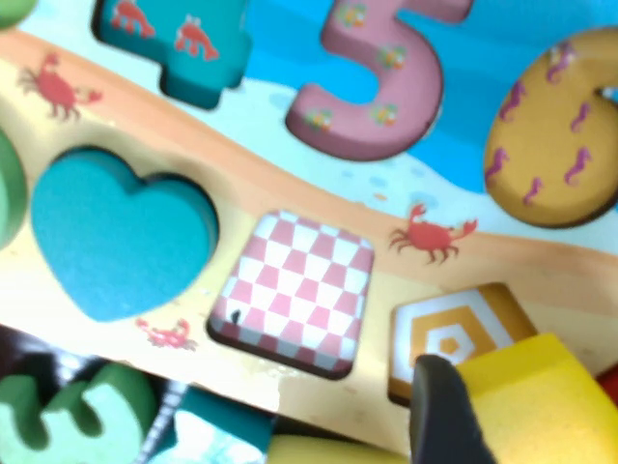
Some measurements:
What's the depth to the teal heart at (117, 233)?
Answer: 10.0 cm.
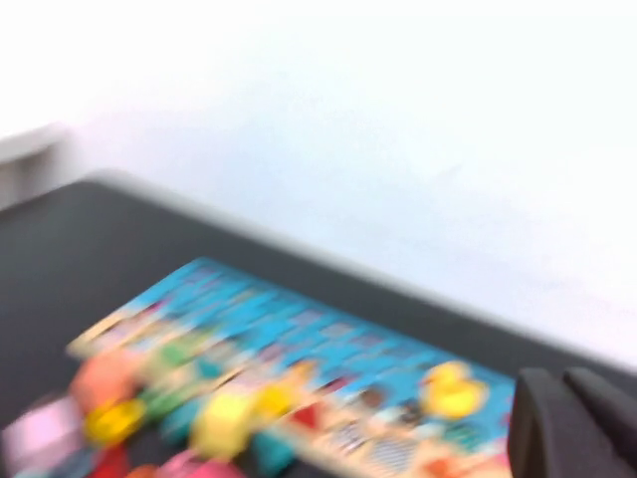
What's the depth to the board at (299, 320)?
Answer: 58.8 cm.
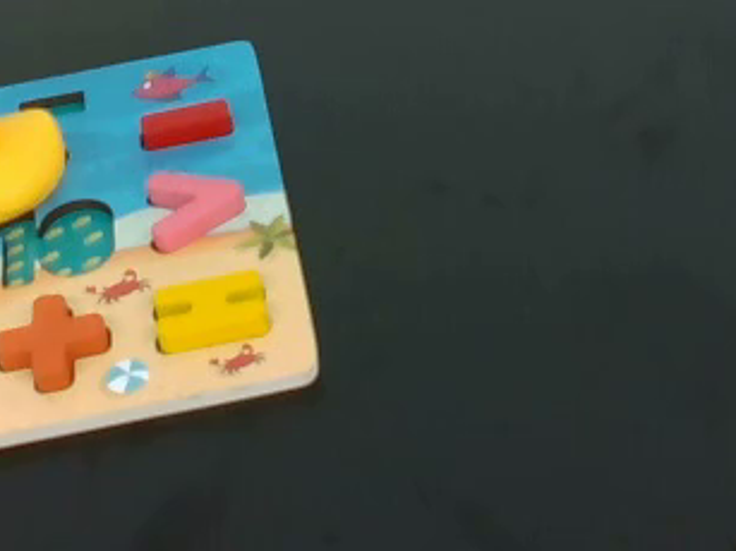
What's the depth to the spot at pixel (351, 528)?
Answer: 32.9 cm.
